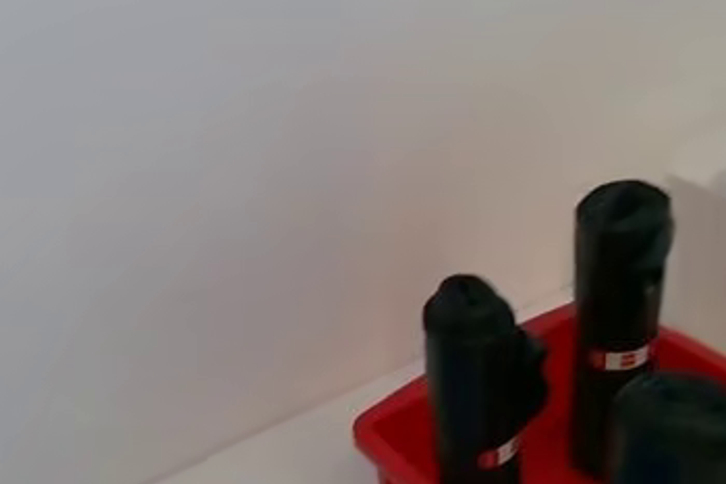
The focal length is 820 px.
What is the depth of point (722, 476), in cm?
23.9
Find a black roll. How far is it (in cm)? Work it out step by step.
Pixel: (623, 219)
Opposite edges: (577, 327), (656, 329)
Apparent span = √((656 - 577)² + (329 - 327)²) = 79 px
Physical span ≈ 3.5 cm
Distance from the camera = focal length × physical span / apparent span = 820 × 3.5 / 79 = 36.3 cm
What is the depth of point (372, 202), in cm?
47.1
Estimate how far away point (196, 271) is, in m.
0.429
